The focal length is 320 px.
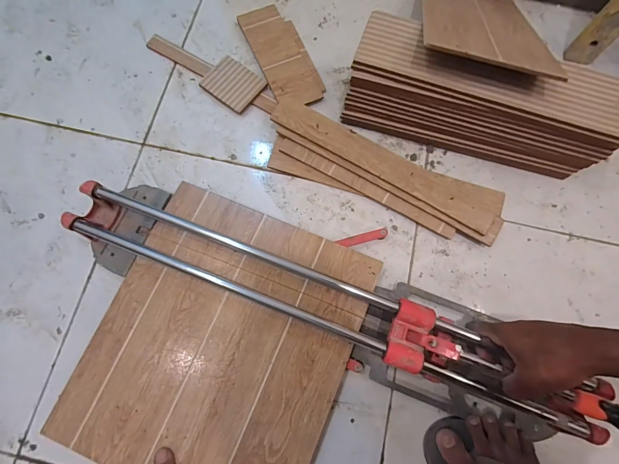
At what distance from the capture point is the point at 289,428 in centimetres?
43.3

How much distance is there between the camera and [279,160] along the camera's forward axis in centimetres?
55.7

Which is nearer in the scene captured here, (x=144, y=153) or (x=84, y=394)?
(x=84, y=394)

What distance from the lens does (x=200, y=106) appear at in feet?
1.95

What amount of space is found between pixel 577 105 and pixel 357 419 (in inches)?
21.29

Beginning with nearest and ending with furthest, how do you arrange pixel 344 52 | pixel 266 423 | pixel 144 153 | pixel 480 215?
pixel 266 423
pixel 480 215
pixel 144 153
pixel 344 52

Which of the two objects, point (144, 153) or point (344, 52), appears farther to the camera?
point (344, 52)

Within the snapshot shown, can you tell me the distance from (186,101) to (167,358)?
0.45 m

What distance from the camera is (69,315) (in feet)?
1.63

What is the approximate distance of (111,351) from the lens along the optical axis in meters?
0.46

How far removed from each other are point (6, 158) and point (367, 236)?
642mm

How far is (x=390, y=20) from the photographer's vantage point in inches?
18.96

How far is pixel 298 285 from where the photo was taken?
1.563 feet

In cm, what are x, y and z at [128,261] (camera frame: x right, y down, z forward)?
(-27.7, 4.5, 49.1)

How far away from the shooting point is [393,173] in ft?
1.71

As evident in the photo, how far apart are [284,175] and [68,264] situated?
1.238 ft

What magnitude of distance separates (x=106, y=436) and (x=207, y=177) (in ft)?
1.32

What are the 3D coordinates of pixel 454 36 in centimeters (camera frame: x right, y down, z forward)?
(19.8, -26.6, 43.6)

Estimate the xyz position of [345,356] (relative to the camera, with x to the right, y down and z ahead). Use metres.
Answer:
(0.052, 0.177, 0.455)

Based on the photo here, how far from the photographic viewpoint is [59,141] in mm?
573

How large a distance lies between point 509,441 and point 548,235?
1.047 ft

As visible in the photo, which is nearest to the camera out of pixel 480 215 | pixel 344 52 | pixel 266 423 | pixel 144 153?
pixel 266 423

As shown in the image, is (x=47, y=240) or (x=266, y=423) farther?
(x=47, y=240)
